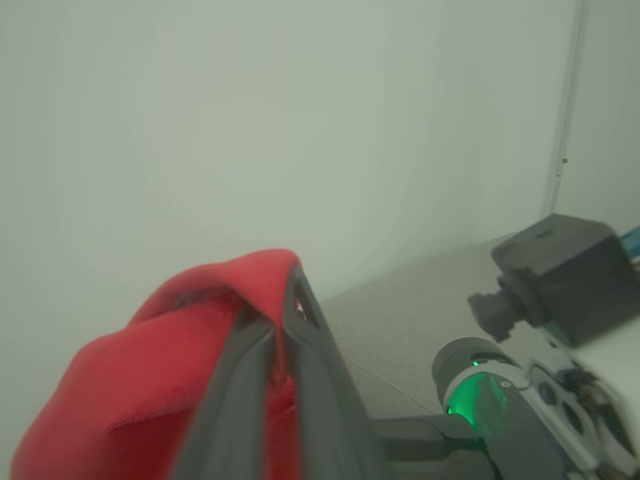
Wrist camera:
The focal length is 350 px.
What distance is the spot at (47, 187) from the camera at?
Roughly 45.8 centimeters.
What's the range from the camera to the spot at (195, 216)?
Somewhere near 61.7 centimeters.
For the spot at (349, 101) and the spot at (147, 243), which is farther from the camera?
The more distant is the spot at (349, 101).
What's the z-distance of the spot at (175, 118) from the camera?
About 55.3 centimeters.
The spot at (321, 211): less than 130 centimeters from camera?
yep
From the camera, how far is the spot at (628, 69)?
It's 91.0 centimeters away.
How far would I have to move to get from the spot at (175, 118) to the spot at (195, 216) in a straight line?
approx 17.0 centimeters
